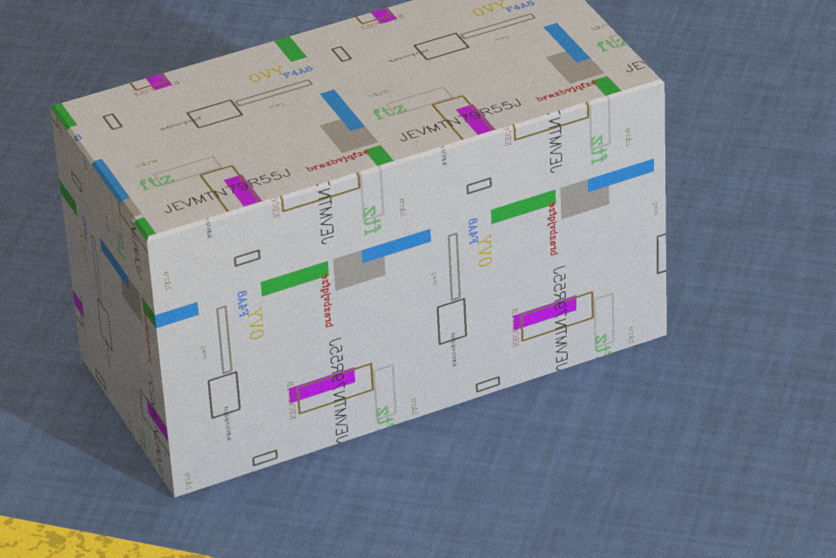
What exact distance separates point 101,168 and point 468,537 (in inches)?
4.82

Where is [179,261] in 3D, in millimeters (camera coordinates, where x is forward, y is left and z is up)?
(888, 55, 4)

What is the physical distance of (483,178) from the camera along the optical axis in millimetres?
915

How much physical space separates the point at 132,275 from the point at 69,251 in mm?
54

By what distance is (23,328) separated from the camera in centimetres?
98.5

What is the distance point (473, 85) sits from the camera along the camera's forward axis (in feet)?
3.034

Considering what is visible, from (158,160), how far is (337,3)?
0.675 feet

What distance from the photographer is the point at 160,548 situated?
2.797 feet

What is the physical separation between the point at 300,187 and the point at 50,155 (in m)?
0.169

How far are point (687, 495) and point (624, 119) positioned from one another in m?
0.091

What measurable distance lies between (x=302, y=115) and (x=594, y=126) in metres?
0.070

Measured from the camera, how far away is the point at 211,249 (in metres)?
0.891

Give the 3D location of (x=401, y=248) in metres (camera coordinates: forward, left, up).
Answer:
(0.916, 0.004, 0.007)

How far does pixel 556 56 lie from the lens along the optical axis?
0.934m

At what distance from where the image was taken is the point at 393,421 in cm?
94.4

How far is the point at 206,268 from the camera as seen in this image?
89.3 cm

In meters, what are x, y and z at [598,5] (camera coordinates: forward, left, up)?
(1.094, -0.051, 0.077)

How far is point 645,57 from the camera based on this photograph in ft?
3.516
